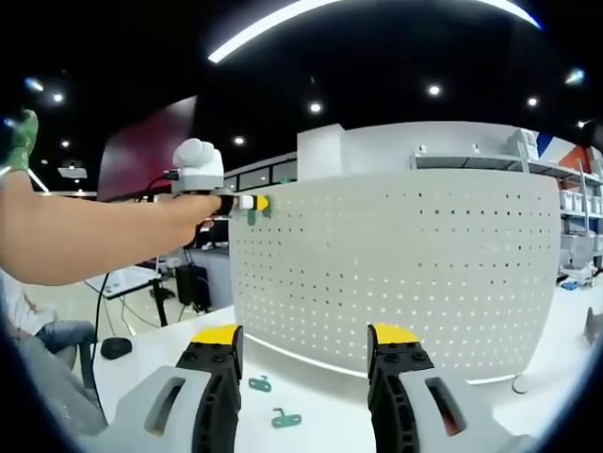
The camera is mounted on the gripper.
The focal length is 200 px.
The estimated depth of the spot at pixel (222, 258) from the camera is 219.3cm.
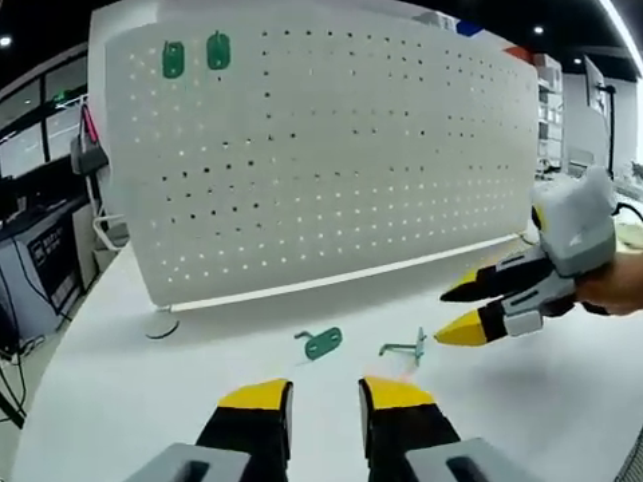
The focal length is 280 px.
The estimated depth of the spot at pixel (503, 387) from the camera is 19.9cm.
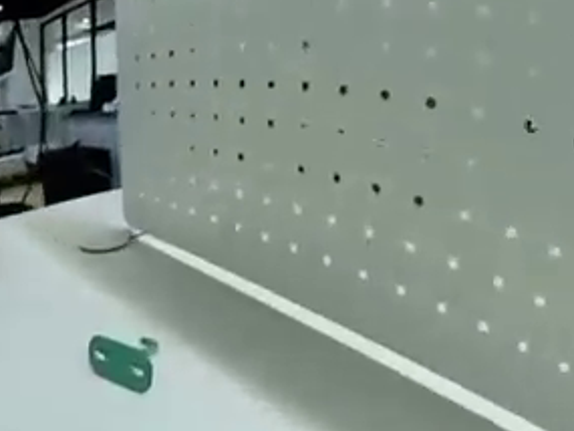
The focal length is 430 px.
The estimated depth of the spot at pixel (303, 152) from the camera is 25.8cm.
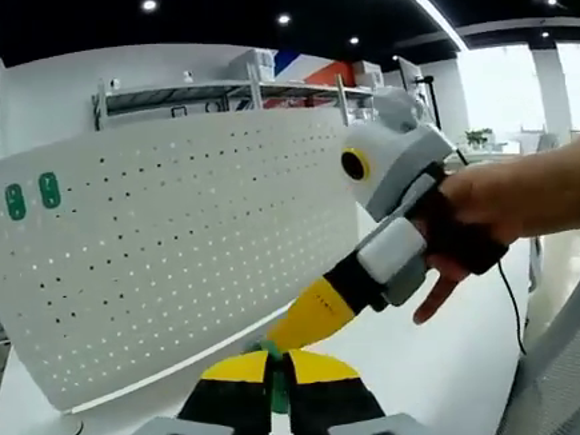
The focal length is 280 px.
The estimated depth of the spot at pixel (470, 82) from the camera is 412.3cm.
